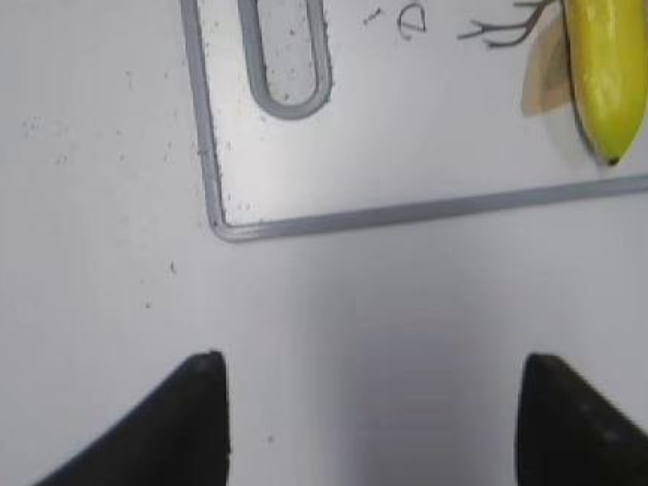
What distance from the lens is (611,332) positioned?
358mm

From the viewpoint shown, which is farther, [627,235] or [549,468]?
[627,235]

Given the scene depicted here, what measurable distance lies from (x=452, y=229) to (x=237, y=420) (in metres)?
0.142

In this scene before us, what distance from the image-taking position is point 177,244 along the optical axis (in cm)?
36.6

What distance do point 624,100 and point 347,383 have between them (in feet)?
0.609

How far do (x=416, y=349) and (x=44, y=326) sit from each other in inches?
7.18

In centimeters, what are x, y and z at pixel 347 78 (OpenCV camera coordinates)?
(1.2, -8.1, 35.6)

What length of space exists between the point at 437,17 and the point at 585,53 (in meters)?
0.073

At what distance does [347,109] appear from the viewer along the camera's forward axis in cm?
35.7

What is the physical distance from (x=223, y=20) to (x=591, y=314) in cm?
23.1

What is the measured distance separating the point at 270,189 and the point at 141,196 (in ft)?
0.209

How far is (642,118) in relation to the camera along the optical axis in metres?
0.327

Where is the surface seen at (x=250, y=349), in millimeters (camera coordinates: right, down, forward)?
(-36, 52, 366)

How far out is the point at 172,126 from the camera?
36.4cm

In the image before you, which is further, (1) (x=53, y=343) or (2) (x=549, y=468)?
(1) (x=53, y=343)

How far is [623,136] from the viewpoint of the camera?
1.074 feet

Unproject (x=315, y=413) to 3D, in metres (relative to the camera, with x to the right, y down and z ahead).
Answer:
(-0.004, 0.084, 0.365)

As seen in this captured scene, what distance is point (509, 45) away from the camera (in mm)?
352

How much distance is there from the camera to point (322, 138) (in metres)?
0.358

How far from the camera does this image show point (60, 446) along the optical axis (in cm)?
37.1
